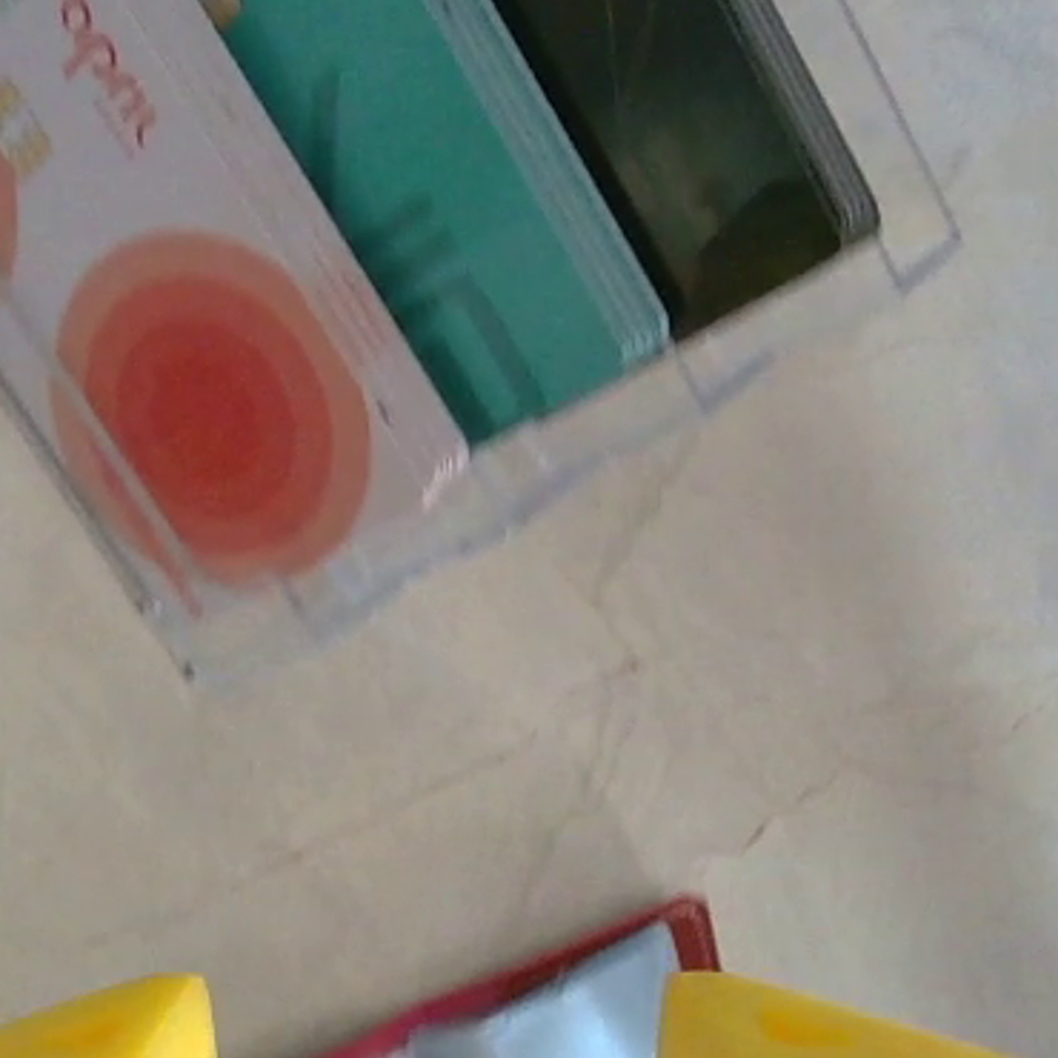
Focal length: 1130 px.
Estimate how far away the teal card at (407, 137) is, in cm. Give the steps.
Actual size ≈ 3.2 cm
Edges: (319, 191), (525, 66)
Size in pixels = √((525 - 319)² + (191 - 66)²) = 241 px
Depth = focal length × actual size / size in pixels = 1130 × 3.2 / 241 = 15.0 cm
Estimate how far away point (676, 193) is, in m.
0.155
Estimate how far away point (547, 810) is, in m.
0.230
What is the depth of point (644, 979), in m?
0.219
